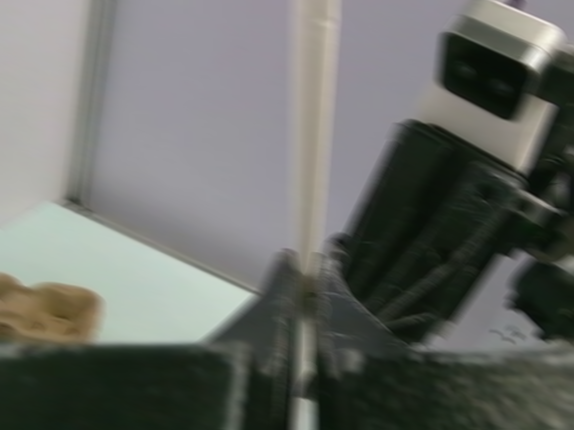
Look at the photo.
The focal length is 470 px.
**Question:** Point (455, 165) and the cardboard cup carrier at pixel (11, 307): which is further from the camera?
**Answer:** It's the cardboard cup carrier at pixel (11, 307).

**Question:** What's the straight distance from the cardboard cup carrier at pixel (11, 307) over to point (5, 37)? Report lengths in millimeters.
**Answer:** 373mm

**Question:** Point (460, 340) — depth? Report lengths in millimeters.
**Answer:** About 923mm from the camera.

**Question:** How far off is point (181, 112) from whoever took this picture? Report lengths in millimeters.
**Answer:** Roughly 876mm.

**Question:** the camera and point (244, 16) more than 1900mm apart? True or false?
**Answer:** False

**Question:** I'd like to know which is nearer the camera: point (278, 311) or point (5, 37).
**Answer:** Point (278, 311) is the nearer one.

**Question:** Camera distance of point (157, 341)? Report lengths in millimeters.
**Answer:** Point (157, 341) sits about 769mm away.

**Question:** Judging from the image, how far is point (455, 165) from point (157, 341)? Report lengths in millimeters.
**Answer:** About 666mm apart.

